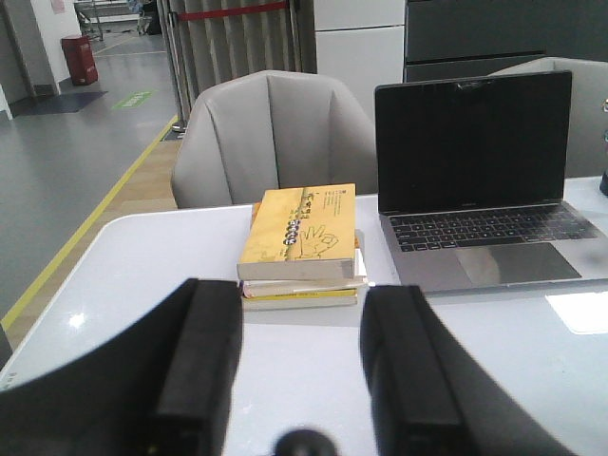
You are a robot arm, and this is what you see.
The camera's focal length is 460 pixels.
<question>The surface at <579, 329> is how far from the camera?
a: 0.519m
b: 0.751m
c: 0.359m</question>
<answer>a</answer>
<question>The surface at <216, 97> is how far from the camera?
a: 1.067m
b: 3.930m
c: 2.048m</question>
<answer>a</answer>
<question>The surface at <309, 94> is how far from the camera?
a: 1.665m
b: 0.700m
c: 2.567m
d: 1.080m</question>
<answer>d</answer>
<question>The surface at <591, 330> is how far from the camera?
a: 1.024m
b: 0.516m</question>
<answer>b</answer>
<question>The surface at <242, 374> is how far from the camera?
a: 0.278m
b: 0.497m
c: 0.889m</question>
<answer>b</answer>
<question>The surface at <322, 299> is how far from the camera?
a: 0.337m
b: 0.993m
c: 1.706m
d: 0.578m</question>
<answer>d</answer>
